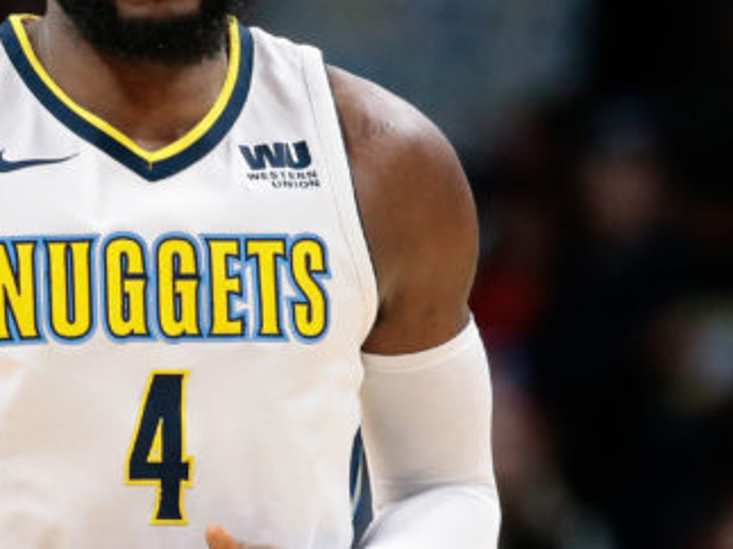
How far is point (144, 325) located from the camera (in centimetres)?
889

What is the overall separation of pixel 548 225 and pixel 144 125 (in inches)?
526

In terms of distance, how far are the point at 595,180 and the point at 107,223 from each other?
44.0 feet

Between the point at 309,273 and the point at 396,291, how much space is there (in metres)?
0.28

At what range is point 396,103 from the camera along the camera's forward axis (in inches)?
374

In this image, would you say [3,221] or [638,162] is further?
[638,162]

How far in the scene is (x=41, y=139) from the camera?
29.9 feet

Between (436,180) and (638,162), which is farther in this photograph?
(638,162)

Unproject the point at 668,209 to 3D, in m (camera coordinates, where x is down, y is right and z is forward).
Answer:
(-0.21, 0.99, 22.38)

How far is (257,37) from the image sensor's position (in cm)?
964

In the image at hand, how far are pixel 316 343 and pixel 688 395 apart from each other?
12627 mm

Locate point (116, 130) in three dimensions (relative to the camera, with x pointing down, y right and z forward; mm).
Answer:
(-194, -336, 9150)

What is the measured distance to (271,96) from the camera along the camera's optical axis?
938 cm

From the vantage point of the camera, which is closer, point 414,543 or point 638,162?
point 414,543

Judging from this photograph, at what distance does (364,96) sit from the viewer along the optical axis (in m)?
9.47

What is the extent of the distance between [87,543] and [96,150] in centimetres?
55

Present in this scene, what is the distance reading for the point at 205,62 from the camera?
30.5 feet

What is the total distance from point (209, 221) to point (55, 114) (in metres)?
0.30

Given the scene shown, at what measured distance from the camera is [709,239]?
2224 centimetres

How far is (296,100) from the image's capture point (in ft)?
30.8

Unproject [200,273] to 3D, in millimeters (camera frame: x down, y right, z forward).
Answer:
(-1, -218, 8951)
